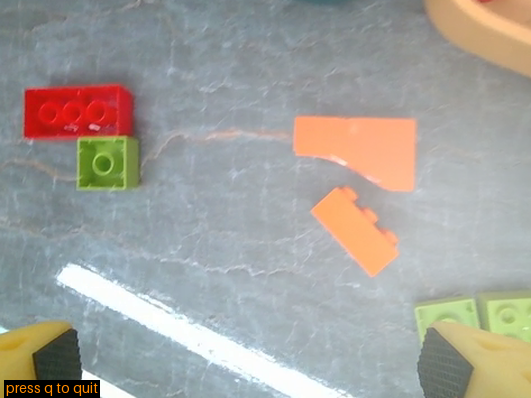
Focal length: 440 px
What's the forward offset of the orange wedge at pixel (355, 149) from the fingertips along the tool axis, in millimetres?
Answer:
147 mm.
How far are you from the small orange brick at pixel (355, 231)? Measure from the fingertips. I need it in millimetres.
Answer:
149 mm.
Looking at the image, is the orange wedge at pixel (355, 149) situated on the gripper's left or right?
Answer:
Right.
